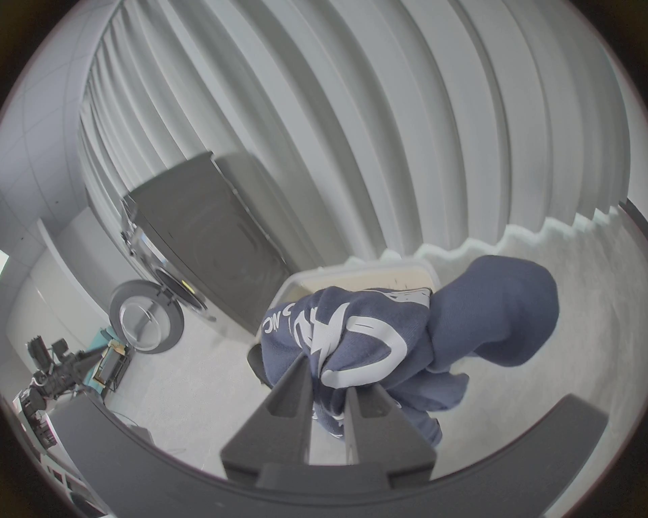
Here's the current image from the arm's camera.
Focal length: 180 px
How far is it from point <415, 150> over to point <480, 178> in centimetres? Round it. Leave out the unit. 25
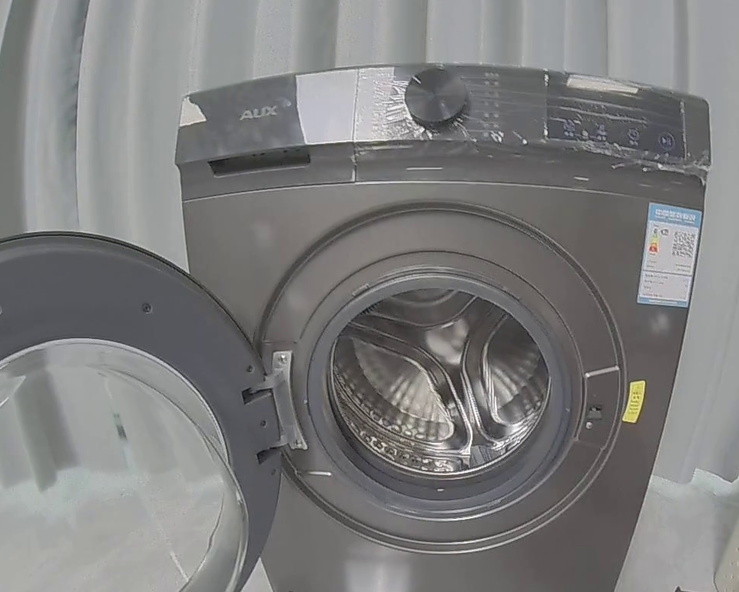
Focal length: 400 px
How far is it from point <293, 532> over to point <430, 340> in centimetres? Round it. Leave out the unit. 42
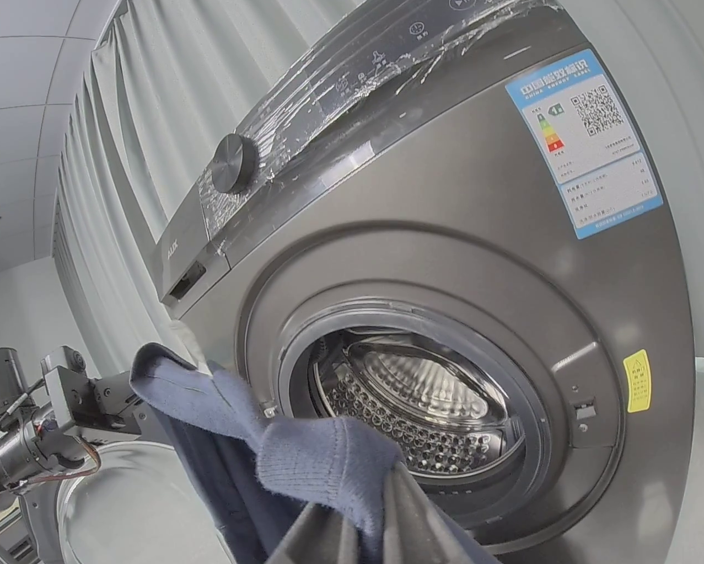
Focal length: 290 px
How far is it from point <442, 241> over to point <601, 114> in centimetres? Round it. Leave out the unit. 14
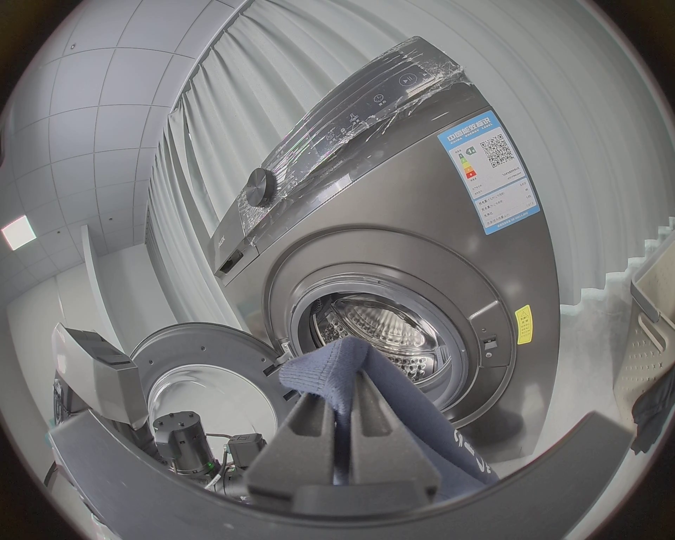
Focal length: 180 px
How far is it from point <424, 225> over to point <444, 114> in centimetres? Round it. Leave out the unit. 12
